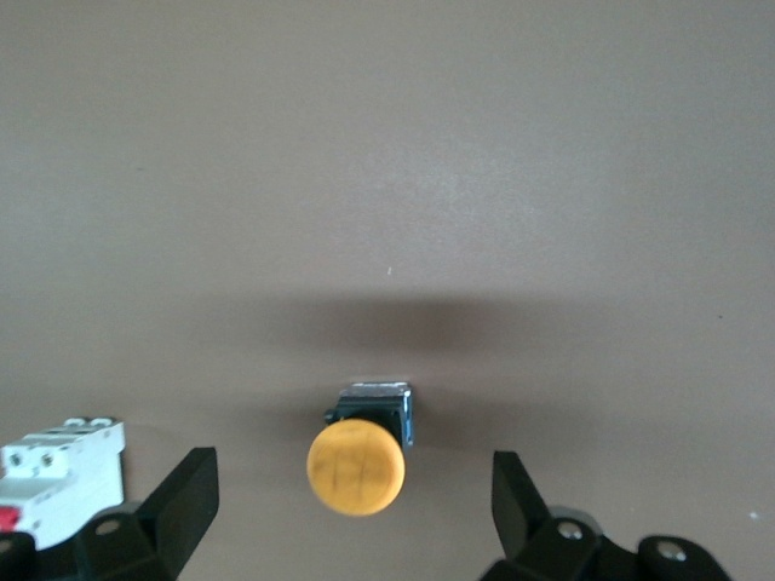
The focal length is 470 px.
Question for the scene: gripper goes 3 centimeters ahead in its facing direction — is the yellow button still beyond it?
Answer:
No
what's the in-plane offset to the yellow button from the tool tip's line
In centimetres, please.
Answer:
0.2 centimeters left, 1.3 centimeters down
